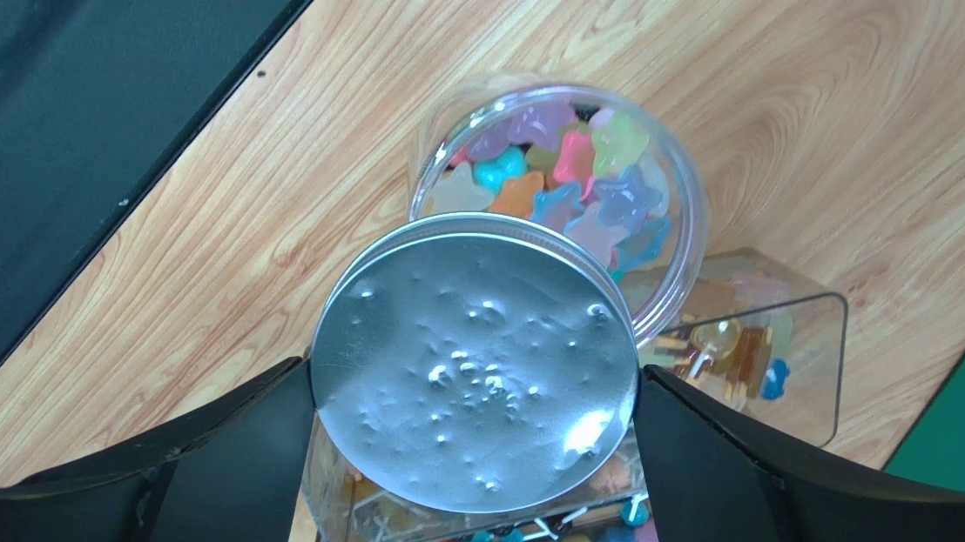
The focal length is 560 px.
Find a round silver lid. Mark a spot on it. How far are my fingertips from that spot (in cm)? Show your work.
Where the fingertips would meet: pixel (474, 376), depth ≈ 14.9 cm
Round silver lid: pixel (474, 362), depth ≈ 13.2 cm
Ahead = object depth - fingertip depth = 13.2 - 14.9 = -1.7 cm
Right of the fingertips ≈ 0.0 cm
Down from the fingertips ≈ -0.5 cm
Straight-line distance = sqrt(ahead^2 + right^2 + down^2) = sqrt((-1.7)^2 + 0.0^2 + (-0.5)^2) = 1.8 cm
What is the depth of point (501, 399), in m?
0.135
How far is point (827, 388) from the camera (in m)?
0.314
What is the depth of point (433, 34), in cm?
21.7
